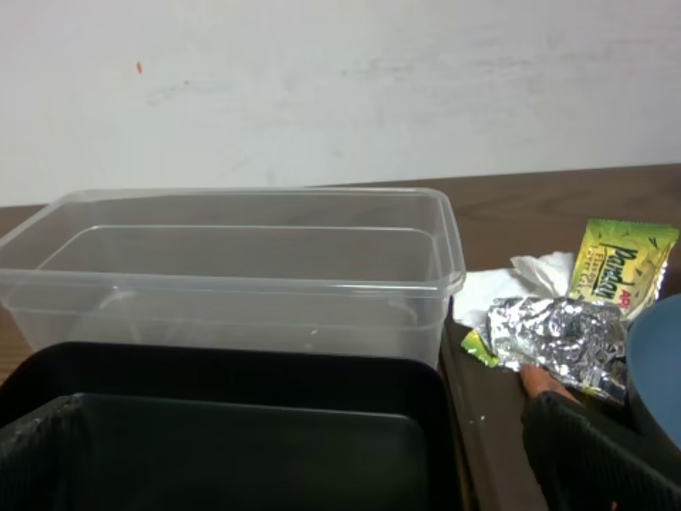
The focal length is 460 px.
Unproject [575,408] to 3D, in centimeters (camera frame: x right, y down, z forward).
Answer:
(4.1, 2.7, 8.4)

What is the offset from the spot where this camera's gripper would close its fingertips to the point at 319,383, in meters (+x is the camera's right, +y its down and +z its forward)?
(-0.006, 0.047, 0.196)

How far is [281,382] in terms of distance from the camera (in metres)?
0.293

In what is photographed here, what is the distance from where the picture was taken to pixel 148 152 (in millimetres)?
586

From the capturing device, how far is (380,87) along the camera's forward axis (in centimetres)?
56.1

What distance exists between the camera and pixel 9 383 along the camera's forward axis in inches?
10.46

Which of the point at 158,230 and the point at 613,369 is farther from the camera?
the point at 158,230

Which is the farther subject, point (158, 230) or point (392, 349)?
point (158, 230)

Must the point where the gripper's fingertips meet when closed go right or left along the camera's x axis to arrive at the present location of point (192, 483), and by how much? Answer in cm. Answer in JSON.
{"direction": "left", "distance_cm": 7.7}

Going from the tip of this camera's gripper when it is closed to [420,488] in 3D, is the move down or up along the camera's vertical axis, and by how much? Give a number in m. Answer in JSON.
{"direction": "down", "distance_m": 0.093}

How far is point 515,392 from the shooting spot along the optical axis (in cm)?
30.7

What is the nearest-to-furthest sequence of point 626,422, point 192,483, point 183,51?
point 192,483 < point 626,422 < point 183,51

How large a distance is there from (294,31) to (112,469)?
0.472m

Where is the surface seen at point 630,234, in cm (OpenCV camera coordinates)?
(20.0, -1.4, 33.2)

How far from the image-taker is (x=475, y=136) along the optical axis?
1.962ft

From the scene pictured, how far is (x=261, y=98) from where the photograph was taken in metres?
0.560

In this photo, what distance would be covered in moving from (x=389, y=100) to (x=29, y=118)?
0.456 m

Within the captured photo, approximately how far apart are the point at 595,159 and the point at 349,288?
0.511 m

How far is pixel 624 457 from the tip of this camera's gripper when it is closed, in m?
0.056

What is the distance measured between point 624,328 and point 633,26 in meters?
0.416

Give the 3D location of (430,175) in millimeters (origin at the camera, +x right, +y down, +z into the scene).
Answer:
(118, -106, 621)

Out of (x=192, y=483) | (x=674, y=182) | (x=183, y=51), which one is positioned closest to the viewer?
(x=192, y=483)

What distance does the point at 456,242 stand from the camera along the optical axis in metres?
0.289

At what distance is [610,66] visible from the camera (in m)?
0.562

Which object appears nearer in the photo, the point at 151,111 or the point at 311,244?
the point at 311,244

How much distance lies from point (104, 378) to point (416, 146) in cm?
45.2

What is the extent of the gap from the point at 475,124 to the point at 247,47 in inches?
11.58
